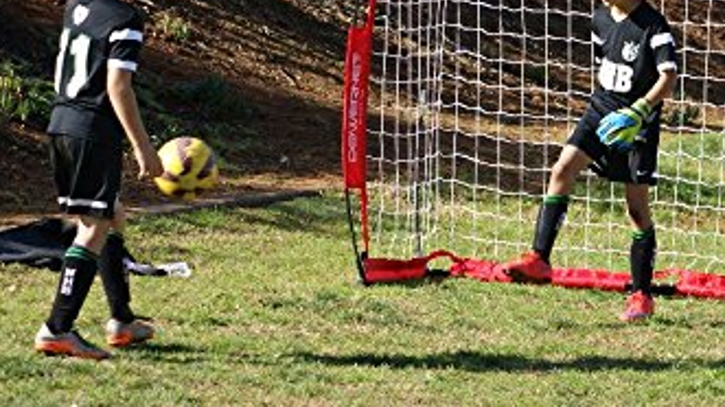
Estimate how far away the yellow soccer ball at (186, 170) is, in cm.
1321.8
